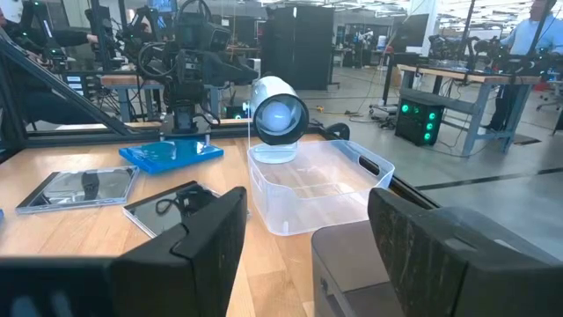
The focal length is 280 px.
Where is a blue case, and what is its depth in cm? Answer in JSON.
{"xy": [161, 157], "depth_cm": 56.9}
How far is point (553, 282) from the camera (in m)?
0.040
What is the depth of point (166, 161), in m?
0.553
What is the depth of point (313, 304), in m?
0.281
